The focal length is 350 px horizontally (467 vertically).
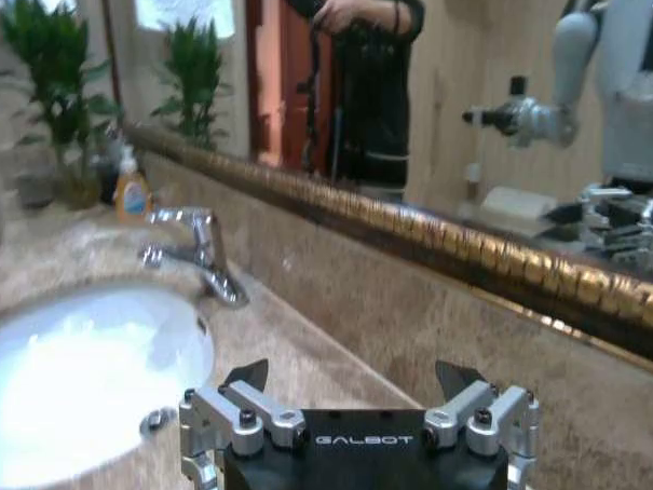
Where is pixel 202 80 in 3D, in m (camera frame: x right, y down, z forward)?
(-0.446, -0.443, 1.280)

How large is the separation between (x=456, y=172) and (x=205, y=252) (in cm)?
248.8

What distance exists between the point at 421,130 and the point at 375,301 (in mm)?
2127

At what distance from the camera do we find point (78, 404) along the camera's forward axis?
17.59 inches

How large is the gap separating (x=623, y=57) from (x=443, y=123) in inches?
67.12

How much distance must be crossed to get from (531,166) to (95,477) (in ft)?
9.22

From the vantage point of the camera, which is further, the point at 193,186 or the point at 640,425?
the point at 193,186

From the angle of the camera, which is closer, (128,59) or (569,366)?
(569,366)

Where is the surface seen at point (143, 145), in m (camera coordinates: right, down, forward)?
(-0.610, -0.249, 1.184)

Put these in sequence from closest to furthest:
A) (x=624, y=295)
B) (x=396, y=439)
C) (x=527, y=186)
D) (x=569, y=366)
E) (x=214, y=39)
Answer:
(x=396, y=439)
(x=624, y=295)
(x=569, y=366)
(x=214, y=39)
(x=527, y=186)

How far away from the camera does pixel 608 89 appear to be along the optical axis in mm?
901

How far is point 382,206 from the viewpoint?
0.41m

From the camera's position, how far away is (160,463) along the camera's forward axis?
1.181 feet

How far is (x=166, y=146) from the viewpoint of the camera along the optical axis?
1001 mm

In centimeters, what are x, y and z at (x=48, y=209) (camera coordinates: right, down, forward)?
(-89.5, -8.4, 114.4)

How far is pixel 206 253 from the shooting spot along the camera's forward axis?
637mm

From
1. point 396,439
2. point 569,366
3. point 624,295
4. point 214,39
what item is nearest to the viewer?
point 396,439

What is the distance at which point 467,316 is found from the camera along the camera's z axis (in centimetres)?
35.7

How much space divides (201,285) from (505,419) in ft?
2.12

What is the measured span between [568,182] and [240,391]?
2756 millimetres

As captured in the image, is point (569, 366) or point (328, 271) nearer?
point (569, 366)

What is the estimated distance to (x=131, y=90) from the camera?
56.60 inches

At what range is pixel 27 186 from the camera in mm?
1145
